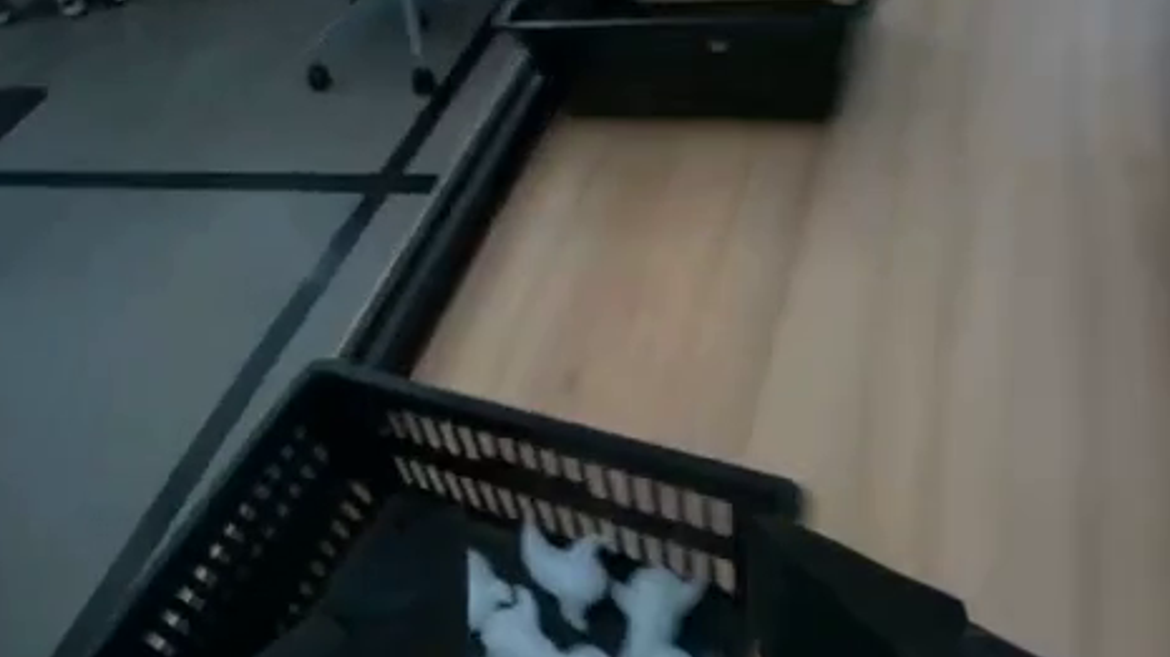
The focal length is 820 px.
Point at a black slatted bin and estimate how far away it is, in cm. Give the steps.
Pixel: (668, 33)
Endpoints: (517, 37), (851, 37)
Size in the image = 851 - 517 = 334 px
Physical size ≈ 14.1 cm
Depth = focal length * physical size / size in the image = 820 * 14.1 / 334 = 34.6 cm
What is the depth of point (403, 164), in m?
1.952
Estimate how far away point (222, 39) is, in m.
2.681
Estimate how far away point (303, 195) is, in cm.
198.1
